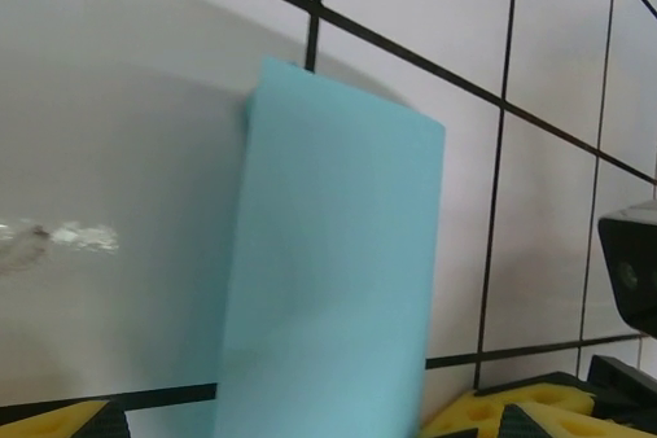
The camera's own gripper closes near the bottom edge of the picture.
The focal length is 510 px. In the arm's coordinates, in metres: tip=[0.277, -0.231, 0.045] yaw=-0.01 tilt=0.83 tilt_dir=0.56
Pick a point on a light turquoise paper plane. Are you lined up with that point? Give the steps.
Light turquoise paper plane: pixel (329, 290)
Spot straight below the gripper: (208, 378)
Gap right in the image ≈ 0.036 m
Gap up in the image ≈ 0.017 m
Image right, in the arm's axes = (cos(yaw), sin(yaw)) = (cos(-0.01), sin(-0.01)) = (1.000, -0.010)
Image up, in the arm's axes = (-sin(yaw), cos(yaw)) = (0.010, 1.000)
Move = gap right × image right + gap up × image up = 0.036 × (1.000, -0.010) + 0.017 × (0.010, 1.000) = (0.036, 0.017) m
New position = tip + move = (0.277, -0.231) + (0.036, 0.017) = (0.313, -0.214) m
Length of the move = √(0.036² + 0.017²) = 0.040 m
Lined up (within 0.02 m)? 0.040 ≥ 0.02, so no
